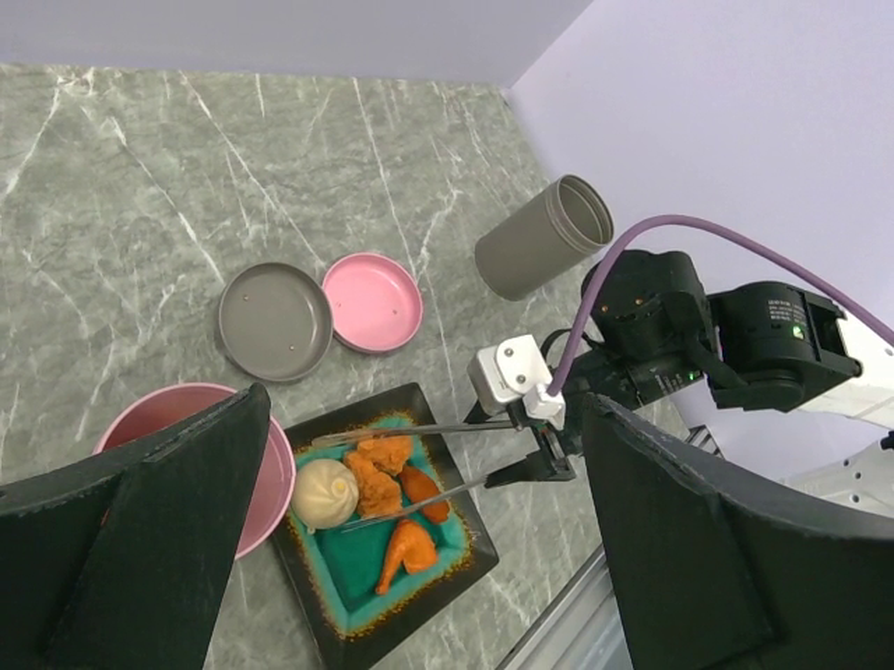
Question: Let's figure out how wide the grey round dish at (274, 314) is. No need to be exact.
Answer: 106 mm

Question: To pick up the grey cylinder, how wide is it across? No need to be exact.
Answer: 95 mm

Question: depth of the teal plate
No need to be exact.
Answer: 469 mm

